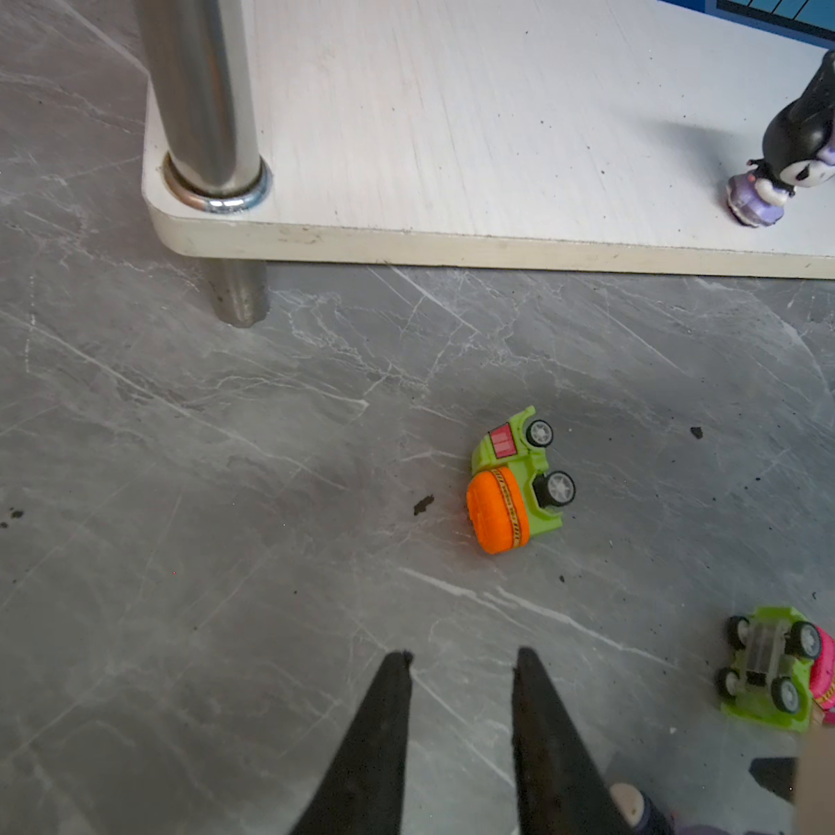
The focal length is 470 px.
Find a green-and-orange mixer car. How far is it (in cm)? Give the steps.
Position in the image: (517, 494)
Edges: (466, 500), (548, 467)
Size in pixels = sqrt((548 - 466)^2 + (500 - 467)^2) = 88 px
Real size: about 3.5 cm
Depth = focal length * real size / size in pixels = 470 * 3.5 / 88 = 18.7 cm
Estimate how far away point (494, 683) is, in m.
0.175
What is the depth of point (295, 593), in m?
0.167
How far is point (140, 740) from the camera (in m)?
0.140
